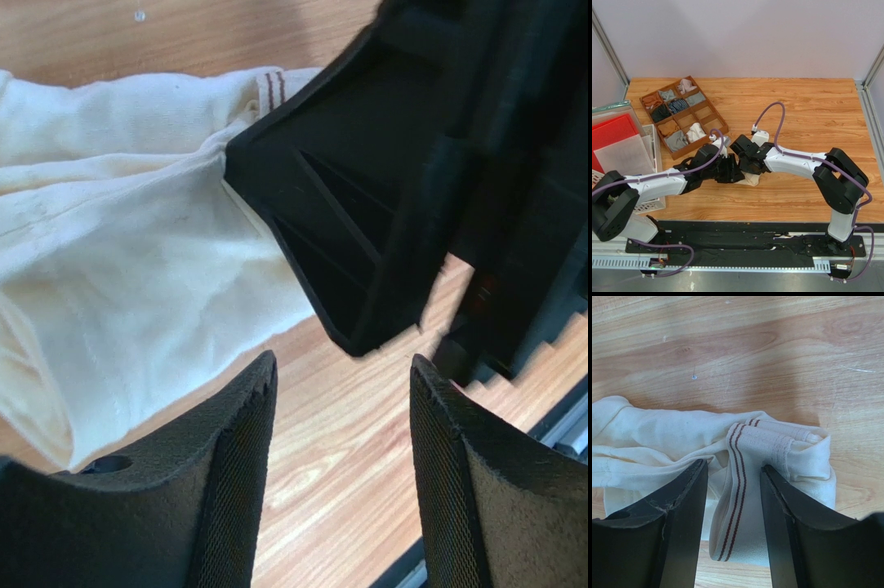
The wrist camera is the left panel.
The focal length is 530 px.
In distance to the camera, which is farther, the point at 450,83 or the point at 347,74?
the point at 347,74

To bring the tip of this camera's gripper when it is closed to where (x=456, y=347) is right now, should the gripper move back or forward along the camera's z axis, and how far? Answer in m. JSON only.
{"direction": "back", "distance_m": 0.048}

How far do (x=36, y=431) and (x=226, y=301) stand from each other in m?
0.067

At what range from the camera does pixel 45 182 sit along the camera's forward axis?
0.155 m

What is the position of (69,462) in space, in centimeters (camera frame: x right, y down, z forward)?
(-6.7, 5.0, 16.4)

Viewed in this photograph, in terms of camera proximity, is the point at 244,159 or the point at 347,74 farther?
the point at 244,159

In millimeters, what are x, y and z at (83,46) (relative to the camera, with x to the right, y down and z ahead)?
(-60, -71, 159)

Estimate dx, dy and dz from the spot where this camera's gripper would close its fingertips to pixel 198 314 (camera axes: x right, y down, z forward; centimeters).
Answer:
(-4.4, -1.4, 2.8)

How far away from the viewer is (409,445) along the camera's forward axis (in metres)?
0.249

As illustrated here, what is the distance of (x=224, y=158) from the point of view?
0.515 ft

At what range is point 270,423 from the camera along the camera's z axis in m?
0.129

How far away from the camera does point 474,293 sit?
10.7 cm

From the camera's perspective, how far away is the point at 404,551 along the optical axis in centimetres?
25.8

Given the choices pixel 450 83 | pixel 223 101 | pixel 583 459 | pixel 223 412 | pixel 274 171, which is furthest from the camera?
pixel 583 459

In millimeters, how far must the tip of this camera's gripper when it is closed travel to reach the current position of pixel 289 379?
64

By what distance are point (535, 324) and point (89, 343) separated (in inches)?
4.84

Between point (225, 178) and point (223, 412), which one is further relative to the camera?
point (225, 178)

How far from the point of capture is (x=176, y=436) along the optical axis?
0.090 meters

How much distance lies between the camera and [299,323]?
20.8 centimetres

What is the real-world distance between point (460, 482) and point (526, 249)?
0.125ft

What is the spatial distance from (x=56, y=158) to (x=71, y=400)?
0.226ft

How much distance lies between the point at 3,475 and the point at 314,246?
0.108 meters

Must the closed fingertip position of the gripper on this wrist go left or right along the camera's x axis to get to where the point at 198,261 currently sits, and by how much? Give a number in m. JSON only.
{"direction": "left", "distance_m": 0.044}

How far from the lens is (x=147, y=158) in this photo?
165 mm

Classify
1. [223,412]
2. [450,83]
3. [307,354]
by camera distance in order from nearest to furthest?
[450,83], [223,412], [307,354]

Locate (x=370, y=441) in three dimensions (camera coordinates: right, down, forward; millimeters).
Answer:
(35, 67, 236)
